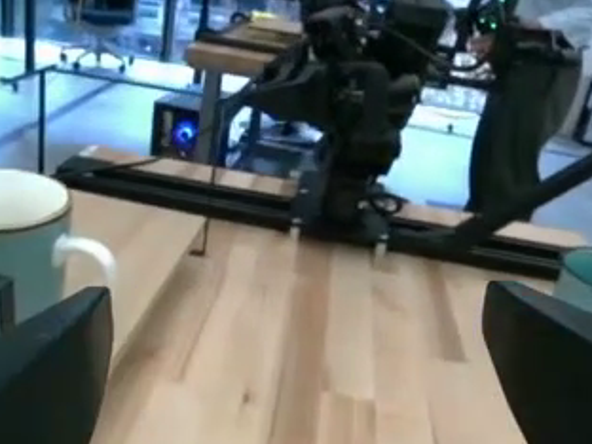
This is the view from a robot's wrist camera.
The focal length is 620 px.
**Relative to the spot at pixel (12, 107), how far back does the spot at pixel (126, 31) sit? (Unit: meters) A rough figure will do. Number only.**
0.6

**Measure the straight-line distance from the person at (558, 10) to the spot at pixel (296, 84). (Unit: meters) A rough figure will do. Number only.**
1.7

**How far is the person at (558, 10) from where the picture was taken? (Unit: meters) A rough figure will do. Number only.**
2.0

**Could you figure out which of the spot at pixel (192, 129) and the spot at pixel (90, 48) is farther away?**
spot at pixel (90, 48)

